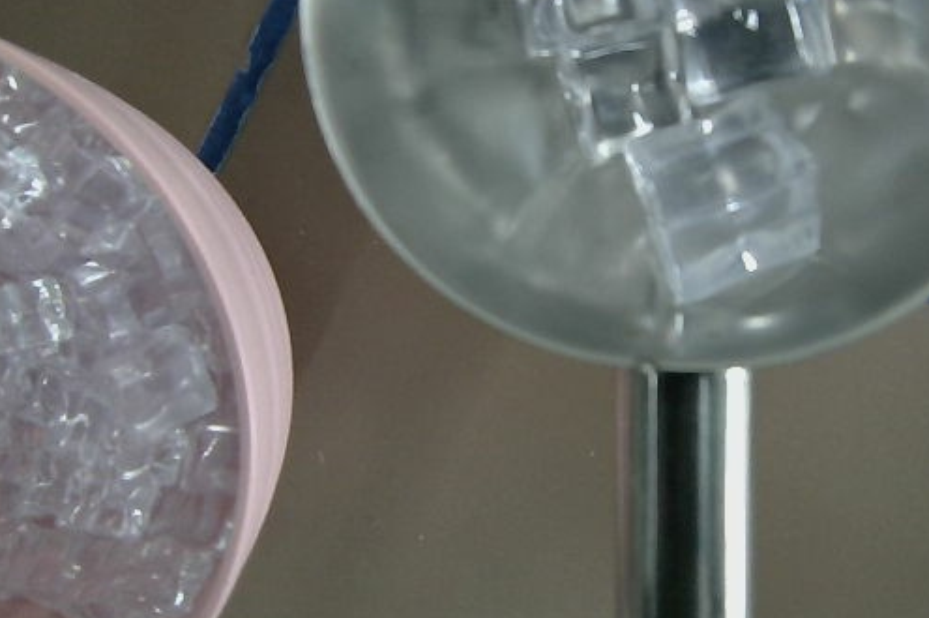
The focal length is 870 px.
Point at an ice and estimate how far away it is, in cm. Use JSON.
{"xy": [699, 197], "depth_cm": 14.7}
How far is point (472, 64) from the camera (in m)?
0.167
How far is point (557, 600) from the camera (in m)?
0.308
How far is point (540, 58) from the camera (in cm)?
16.5
